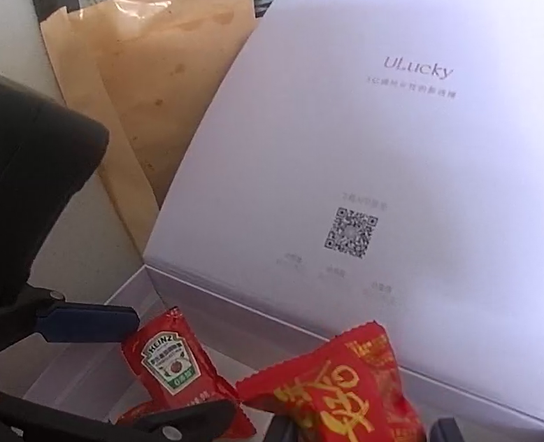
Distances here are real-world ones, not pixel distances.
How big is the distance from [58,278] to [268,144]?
151 millimetres

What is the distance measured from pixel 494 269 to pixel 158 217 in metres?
0.175

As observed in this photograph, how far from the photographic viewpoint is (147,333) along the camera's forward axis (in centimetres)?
20.4

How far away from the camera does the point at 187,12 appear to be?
23.3 centimetres

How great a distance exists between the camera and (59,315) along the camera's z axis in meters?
0.172

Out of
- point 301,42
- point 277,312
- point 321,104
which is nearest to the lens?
point 277,312

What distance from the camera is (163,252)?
22.9 cm

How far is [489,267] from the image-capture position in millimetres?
151

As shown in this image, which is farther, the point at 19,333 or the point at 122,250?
the point at 122,250

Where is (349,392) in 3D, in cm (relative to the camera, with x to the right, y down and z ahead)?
(2.0, 4.5, 10.5)

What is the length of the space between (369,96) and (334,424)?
0.156 meters

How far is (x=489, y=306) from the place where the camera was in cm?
14.7

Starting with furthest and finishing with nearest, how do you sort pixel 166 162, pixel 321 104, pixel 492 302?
pixel 166 162
pixel 321 104
pixel 492 302

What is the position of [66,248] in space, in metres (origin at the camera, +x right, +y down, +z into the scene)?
(-0.129, 0.011, 0.247)

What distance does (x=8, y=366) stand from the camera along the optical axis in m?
0.219

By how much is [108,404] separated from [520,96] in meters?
0.268

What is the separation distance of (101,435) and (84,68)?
0.174 m

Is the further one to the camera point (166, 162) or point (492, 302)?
point (166, 162)

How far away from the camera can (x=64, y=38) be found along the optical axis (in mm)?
196

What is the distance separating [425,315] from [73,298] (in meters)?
0.211

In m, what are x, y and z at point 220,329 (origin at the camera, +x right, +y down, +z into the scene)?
(-0.028, 0.056, 0.224)

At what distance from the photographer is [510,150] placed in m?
0.162

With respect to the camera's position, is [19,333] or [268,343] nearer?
[19,333]
